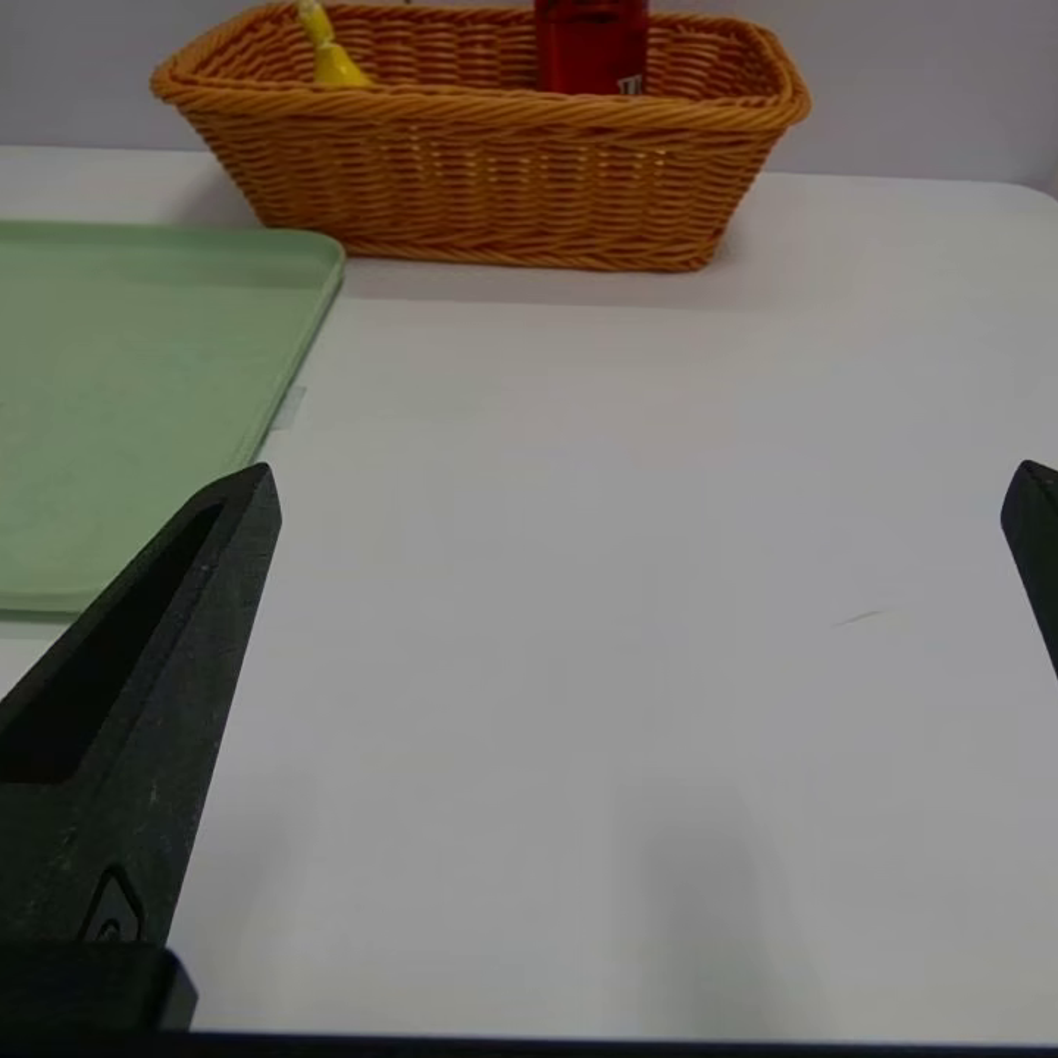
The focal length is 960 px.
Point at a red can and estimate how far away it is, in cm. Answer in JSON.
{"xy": [578, 63], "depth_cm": 47.0}
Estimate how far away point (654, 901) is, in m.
0.209
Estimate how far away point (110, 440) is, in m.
0.343
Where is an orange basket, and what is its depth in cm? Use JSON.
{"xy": [447, 163], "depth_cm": 42.8}
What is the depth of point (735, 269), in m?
0.482
